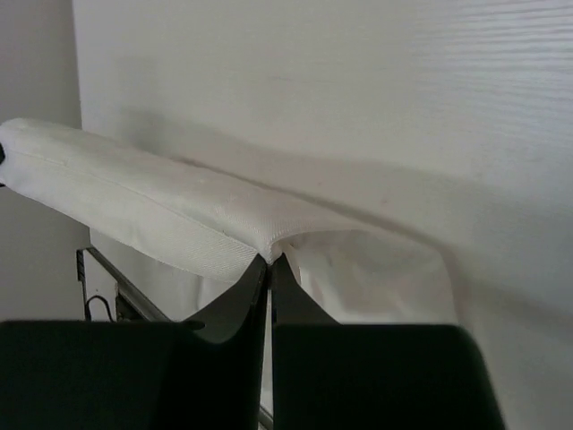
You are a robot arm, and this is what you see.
[request] Distance of the clothing near [143, 206] from the lens? Report lengths in cm. Digits only.
[reply] 18.9
[request] Which is more close to camera, the surface at [489, 356] or the surface at [225, 107]?
[reply] surface at [489, 356]
[request] How far does the camera sit from the surface at [378, 122]? Report lengths in cm. Digits only.
[reply] 26.0
[request] farther from camera: the surface at [443, 86] or the surface at [13, 274]?
[reply] surface at [13, 274]
